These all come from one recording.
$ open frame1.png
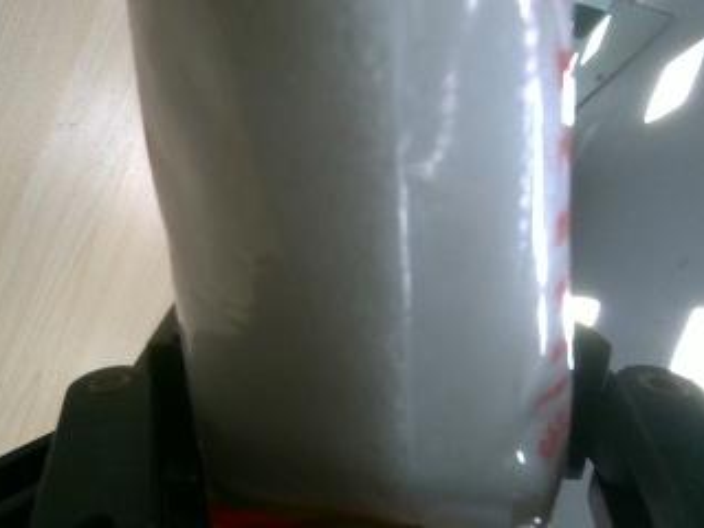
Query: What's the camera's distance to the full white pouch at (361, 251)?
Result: 5.9 cm.
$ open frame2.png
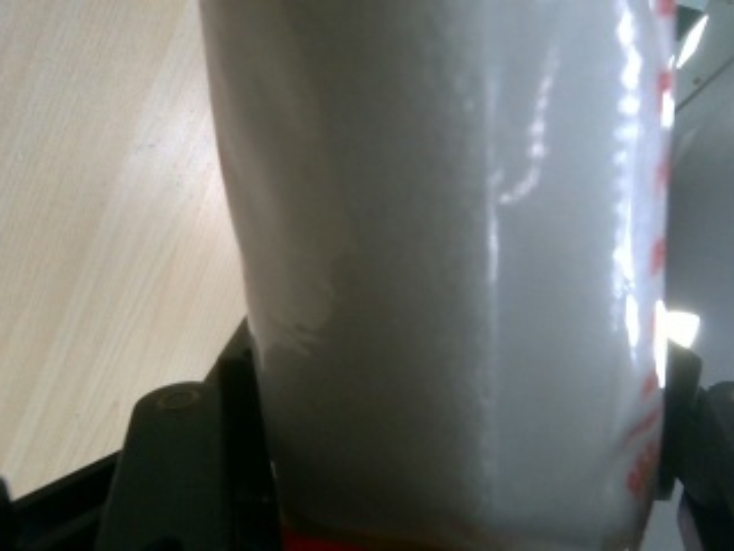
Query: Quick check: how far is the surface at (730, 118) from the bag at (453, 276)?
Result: 371.0 cm.
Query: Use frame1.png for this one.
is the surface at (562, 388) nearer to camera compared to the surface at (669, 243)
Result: Yes.
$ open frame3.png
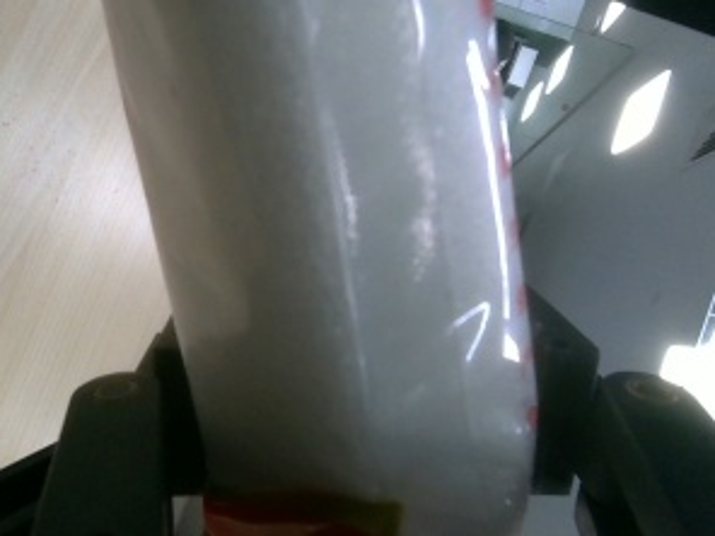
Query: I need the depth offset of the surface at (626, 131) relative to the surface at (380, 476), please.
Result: 319.2 cm.
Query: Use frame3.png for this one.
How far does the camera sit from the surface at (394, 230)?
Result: 6.3 cm.
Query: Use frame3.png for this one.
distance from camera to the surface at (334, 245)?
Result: 6.1 cm.
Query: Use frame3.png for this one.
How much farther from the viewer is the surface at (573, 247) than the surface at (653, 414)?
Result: 331.8 cm.
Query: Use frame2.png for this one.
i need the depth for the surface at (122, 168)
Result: 23.6 cm.
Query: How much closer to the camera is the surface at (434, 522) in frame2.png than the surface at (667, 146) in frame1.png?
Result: 297.0 cm.
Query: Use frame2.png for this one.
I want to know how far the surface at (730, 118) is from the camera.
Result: 289.9 cm.
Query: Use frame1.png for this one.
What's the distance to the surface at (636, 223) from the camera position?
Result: 306.5 cm.
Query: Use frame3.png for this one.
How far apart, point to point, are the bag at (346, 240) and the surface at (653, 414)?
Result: 4.5 cm.
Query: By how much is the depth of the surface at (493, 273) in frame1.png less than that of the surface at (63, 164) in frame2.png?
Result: 14.0 cm.
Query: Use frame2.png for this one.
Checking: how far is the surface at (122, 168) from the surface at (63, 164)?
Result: 3.3 cm.
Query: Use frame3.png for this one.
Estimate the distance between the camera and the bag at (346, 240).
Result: 6.1 cm.
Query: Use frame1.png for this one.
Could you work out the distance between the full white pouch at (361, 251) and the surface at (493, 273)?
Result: 1.8 cm.
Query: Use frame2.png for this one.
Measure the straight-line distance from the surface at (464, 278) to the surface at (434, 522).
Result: 3.3 cm.
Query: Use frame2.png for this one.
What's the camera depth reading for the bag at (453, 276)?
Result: 5.7 cm.
